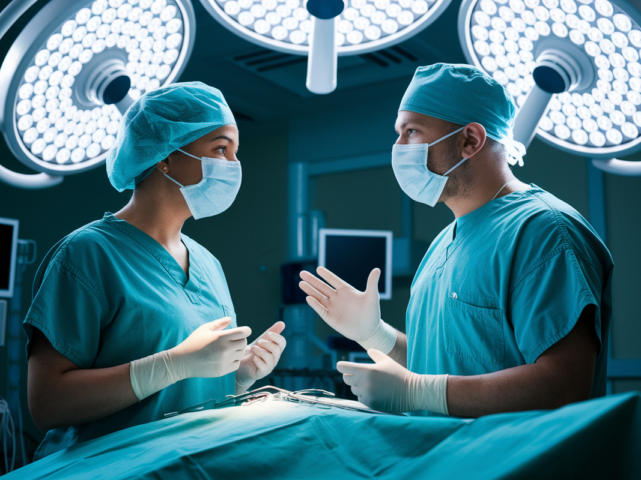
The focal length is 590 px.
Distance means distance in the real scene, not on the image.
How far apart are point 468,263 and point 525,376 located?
34cm

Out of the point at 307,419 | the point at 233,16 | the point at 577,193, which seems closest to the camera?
the point at 307,419

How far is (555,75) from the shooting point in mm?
1357

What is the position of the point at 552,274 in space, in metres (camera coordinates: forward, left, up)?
(1.13, -0.44, -0.07)

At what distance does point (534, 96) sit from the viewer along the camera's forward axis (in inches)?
54.8

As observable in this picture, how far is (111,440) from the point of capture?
1078mm

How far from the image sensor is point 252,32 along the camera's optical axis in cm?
124

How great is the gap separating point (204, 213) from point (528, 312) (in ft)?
2.88

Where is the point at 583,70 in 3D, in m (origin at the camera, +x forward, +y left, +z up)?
(1.39, -0.61, 0.40)

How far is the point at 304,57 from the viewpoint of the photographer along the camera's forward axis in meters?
4.40

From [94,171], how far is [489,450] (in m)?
5.76

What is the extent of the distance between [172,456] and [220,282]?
2.68ft

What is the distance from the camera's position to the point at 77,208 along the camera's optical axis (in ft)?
18.6

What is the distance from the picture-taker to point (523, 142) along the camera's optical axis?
1418 millimetres

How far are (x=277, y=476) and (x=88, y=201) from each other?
5.44m

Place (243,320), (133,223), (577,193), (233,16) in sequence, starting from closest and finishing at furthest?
(233,16) < (133,223) < (577,193) < (243,320)

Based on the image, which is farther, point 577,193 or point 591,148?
point 577,193

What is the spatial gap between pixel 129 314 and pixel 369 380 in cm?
54

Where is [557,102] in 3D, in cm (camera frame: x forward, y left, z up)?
(151, -60, 35)

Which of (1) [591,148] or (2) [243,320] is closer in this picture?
(1) [591,148]

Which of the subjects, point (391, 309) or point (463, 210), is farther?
point (391, 309)

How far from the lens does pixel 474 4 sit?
1.34 metres

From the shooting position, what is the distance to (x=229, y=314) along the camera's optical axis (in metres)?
1.61
